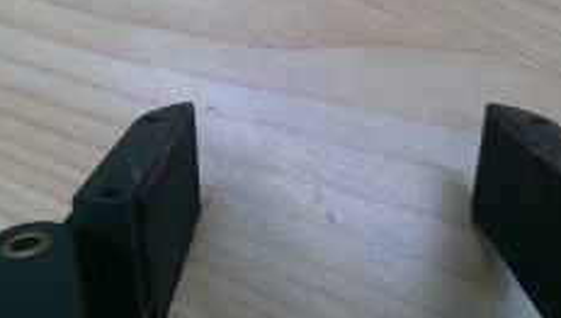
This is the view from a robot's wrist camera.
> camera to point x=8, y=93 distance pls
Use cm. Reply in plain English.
The camera is separated from point x=8, y=93 by 12.4 cm.
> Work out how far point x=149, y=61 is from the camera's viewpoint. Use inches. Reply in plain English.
From the lens, point x=149, y=61 is about 5.0 in away.
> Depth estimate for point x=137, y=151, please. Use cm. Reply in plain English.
From the lens, point x=137, y=151 is about 7.8 cm away.
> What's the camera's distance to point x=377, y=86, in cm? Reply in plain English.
The camera is separated from point x=377, y=86 by 12.2 cm.
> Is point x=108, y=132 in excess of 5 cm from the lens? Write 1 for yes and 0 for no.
1
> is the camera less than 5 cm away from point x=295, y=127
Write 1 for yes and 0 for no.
0
